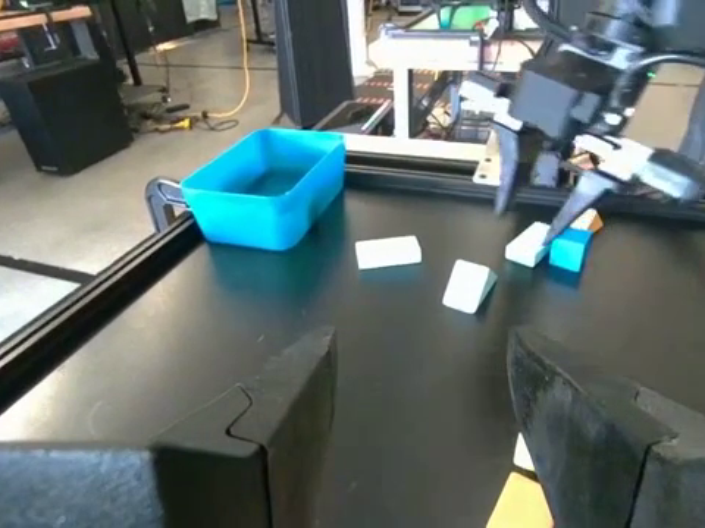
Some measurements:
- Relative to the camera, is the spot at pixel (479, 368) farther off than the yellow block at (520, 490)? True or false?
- true
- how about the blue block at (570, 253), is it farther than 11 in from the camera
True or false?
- true
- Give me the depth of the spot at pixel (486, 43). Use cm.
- Maybe 143.4 cm.
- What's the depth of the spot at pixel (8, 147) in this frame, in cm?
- About 363.8 cm.
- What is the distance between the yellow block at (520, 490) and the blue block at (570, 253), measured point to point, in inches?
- approx 9.8 in
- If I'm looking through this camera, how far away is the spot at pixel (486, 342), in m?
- I'd estimate 0.366 m.
